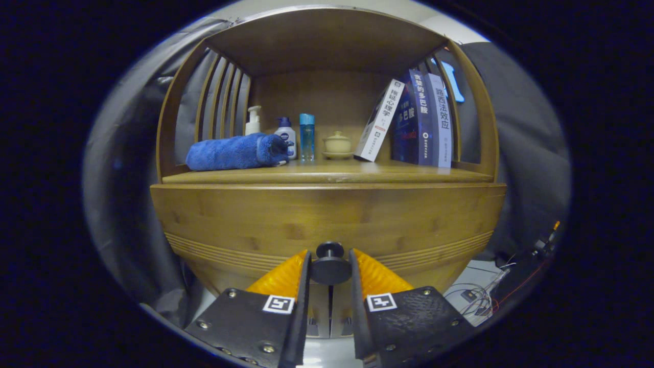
Question: Would you say the dark round knob at pixel (330, 266) is behind the pump bottle at pixel (253, 120), depth-wise, from the camera's view? Return a boolean.
Answer: False

Question: What's the distance from my viewpoint to the rolled blue towel at pixel (235, 152)? Roughly is fine.
Answer: 8in.

Question: Range to the small lidded teacup at pixel (337, 144)? Roughly is fine.
Answer: 16in.

Question: How far is the bench at pixel (327, 174) from where the picture was taken? Roughly is fine.
Answer: 7in.

Question: Estimate, in the real 3D scene, the distance from the pump bottle at pixel (253, 120) to the bench at pixel (327, 174). Roughly is fine.
Answer: 15in.

Question: Tell me the distance from the viewpoint to the point at (365, 107). Roughly is fine.
Answer: 18in.

